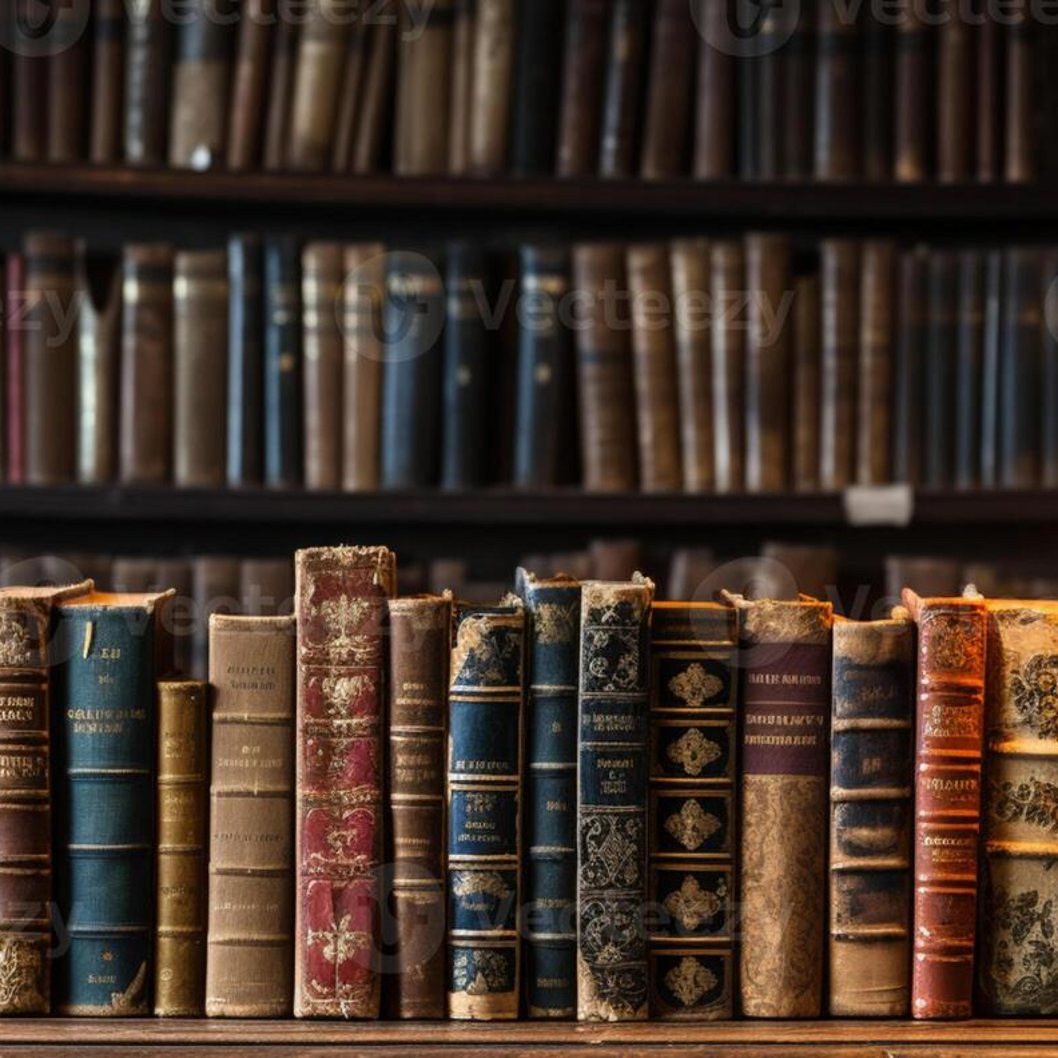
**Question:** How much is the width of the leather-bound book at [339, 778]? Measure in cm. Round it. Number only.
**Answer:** 4

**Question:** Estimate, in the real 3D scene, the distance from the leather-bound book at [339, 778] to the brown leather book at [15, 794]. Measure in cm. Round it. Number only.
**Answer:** 17

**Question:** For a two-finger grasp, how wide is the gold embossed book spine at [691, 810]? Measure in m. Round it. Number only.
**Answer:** 0.04

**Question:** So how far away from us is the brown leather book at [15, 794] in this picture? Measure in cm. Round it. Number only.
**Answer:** 148

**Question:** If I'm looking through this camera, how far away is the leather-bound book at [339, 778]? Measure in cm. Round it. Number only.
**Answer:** 148

